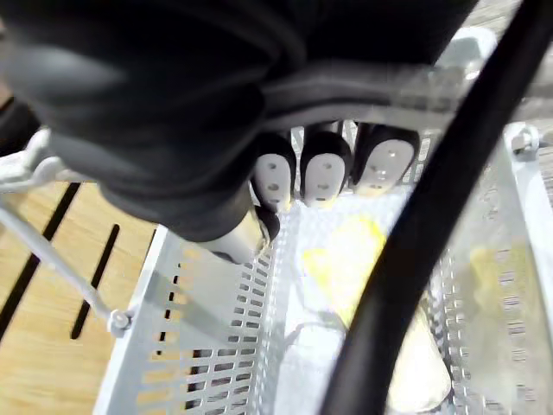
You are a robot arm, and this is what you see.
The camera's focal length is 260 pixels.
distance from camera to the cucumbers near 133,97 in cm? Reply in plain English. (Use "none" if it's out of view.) none
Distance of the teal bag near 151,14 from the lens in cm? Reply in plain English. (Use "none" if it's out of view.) none
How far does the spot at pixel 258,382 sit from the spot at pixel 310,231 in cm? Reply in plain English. Around 20.2cm.
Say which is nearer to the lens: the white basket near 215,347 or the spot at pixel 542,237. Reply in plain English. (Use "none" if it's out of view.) The spot at pixel 542,237 is closest.
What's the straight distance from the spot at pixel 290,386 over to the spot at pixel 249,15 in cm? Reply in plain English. approx 34.8cm
